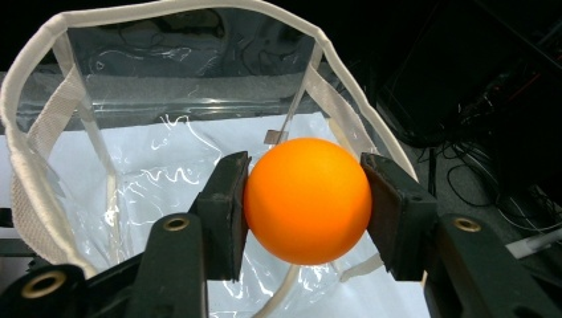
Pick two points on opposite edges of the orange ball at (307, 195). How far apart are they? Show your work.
Real size ≈ 4.0 cm
Opposite edges: (307, 138), (307, 264)
Size in the image = 264 − 138 = 126 px
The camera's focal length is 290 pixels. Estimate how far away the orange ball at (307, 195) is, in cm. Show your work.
Distance = focal length × real size / size in the image = 290 × 4.0 / 126 = 9.2 cm
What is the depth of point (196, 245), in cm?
6.2
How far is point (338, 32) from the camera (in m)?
1.280
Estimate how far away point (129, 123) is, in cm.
37.9
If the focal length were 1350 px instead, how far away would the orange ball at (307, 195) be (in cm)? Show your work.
Distance = focal length × real size / size in the image = 1350 × 4.0 / 126 = 42.9 cm
